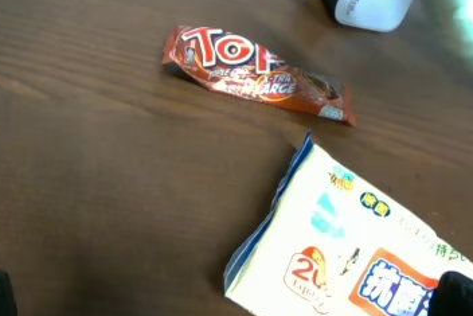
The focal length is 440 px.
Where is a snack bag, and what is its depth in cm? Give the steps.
Location: (226, 62)
Opposite edges: (165, 42), (349, 107)
Size in the image = sqrt((349 - 165)**2 + (107 - 42)**2) = 195 px
Physical size ~ 16.3 cm
Distance = focal length * physical size / size in the image = 440 * 16.3 / 195 = 36.8 cm
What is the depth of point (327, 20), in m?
0.49
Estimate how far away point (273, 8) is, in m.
0.47
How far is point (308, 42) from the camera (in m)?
0.44
